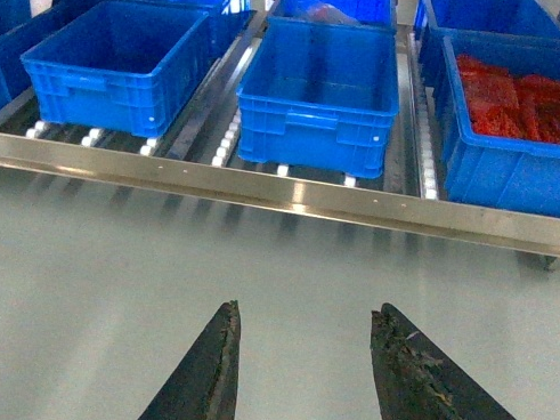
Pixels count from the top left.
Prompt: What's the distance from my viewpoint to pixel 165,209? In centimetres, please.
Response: 136.2

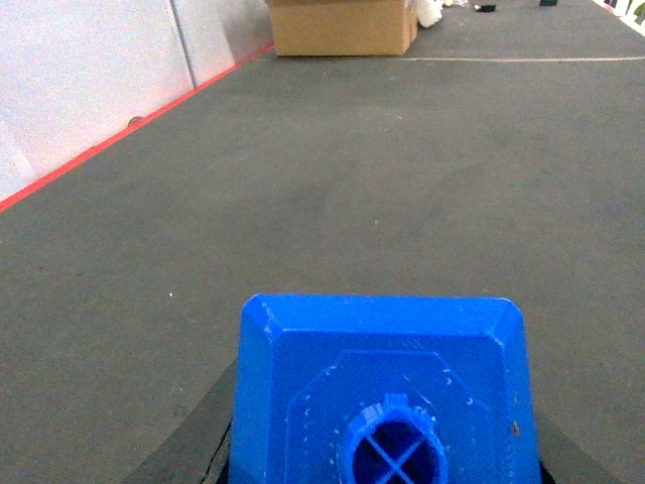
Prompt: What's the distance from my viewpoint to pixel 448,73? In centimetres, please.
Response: 111.9

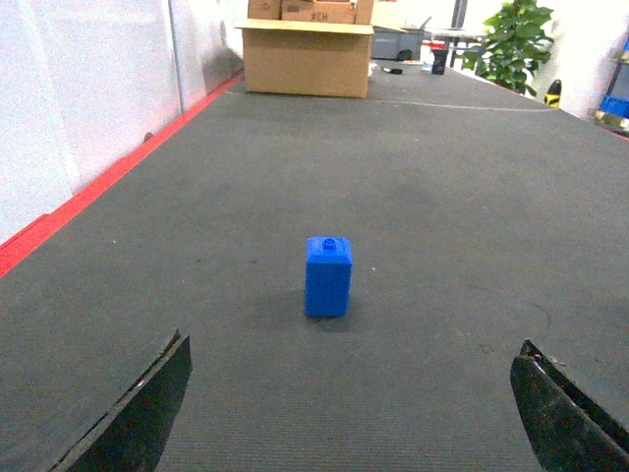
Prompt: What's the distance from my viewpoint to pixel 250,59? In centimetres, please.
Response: 140.5

